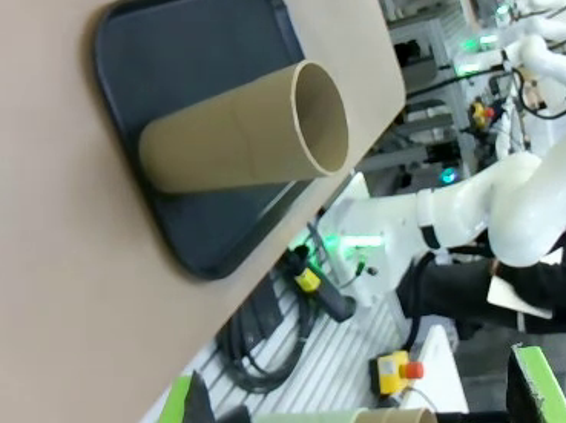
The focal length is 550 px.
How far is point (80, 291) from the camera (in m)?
0.357
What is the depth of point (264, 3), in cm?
61.9
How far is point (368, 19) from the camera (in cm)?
96.0
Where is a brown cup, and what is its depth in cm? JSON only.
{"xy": [247, 138], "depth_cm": 37.0}
